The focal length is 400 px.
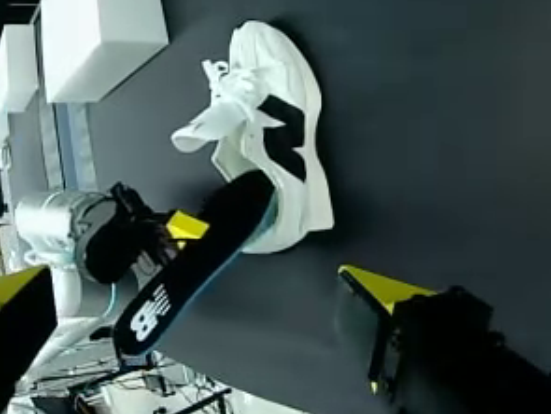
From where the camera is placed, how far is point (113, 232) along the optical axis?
1.433 ft

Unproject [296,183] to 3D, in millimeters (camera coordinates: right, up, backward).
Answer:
(24, 26, -449)

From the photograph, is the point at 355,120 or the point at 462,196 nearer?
the point at 462,196

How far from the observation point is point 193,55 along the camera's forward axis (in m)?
0.616

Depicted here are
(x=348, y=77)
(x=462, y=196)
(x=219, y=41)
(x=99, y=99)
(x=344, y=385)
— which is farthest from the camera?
(x=99, y=99)

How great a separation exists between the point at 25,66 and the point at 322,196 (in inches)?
58.97

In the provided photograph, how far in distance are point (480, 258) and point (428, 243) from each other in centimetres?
6.4

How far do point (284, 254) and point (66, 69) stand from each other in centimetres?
57.6

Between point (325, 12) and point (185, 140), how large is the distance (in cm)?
23.0

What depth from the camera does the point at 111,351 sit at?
2.111m

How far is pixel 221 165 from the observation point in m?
0.466

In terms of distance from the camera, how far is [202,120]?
41.4 cm

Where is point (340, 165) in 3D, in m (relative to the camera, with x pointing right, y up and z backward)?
(0.080, 0.049, -0.471)

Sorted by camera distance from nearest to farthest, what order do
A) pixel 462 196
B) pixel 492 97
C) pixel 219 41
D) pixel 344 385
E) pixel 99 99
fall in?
1. pixel 492 97
2. pixel 462 196
3. pixel 344 385
4. pixel 219 41
5. pixel 99 99

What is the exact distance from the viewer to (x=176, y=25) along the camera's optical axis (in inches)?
24.91

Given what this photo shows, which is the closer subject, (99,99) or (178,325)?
(178,325)

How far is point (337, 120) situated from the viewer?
0.460 metres

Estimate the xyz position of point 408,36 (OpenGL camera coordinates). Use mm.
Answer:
(148, 171, -373)

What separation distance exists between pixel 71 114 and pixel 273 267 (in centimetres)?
88.4

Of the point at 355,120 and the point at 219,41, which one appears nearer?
the point at 355,120

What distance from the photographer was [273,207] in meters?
0.451

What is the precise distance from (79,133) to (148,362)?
149.8cm

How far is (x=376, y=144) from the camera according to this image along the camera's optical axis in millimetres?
432
